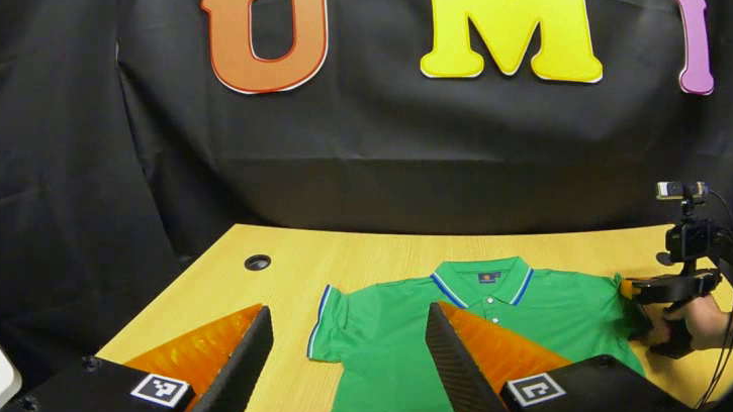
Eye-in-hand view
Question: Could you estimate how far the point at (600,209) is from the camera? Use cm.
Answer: 54.2 cm

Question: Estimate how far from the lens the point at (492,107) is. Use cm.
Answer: 49.3 cm

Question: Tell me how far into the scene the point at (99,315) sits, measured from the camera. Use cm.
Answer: 56.5 cm

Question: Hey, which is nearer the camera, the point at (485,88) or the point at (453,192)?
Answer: The point at (485,88)

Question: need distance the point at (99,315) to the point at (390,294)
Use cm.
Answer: 73.1 cm

